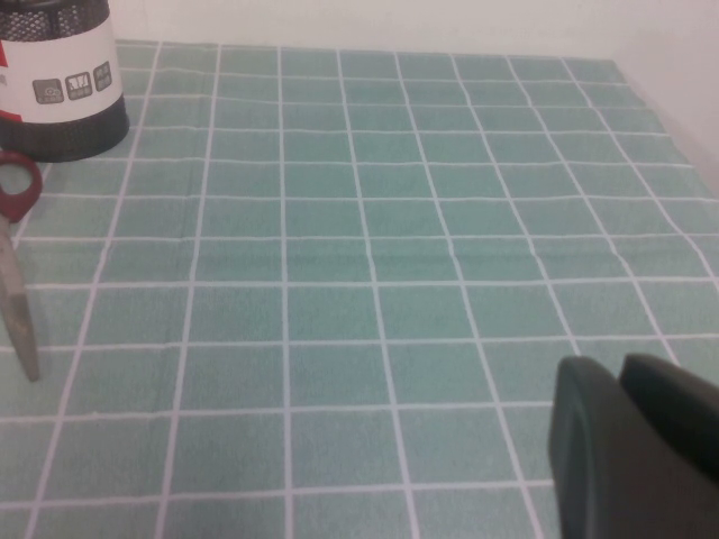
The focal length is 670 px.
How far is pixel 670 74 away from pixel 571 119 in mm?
160

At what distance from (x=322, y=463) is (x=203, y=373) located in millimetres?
72

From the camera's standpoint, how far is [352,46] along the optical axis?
1.865 feet

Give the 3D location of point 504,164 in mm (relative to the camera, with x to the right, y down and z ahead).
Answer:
(106, -77, 464)

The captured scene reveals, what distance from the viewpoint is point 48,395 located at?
29.9 centimetres

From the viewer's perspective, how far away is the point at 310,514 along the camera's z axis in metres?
0.270

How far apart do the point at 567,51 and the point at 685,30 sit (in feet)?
0.331

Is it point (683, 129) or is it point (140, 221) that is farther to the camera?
point (683, 129)

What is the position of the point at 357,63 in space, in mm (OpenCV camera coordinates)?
(6, -174, 551)

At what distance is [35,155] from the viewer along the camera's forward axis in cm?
41.5

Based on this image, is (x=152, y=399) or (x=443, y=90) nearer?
(x=152, y=399)

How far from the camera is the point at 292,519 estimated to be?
268mm

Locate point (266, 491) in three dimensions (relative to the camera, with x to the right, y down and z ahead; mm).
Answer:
(-34, 87, 275)

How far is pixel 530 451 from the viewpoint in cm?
30.0

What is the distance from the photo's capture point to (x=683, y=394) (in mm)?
99

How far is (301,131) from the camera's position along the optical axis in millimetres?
471

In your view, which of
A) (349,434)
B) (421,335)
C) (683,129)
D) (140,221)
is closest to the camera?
(349,434)

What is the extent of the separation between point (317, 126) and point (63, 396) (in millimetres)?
261

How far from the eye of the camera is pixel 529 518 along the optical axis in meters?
0.277

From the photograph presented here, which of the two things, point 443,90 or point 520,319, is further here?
point 443,90

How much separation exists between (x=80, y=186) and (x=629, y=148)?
375mm

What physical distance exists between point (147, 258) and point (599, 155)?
0.318 meters

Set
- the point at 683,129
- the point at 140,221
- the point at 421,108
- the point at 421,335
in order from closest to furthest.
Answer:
1. the point at 421,335
2. the point at 140,221
3. the point at 421,108
4. the point at 683,129
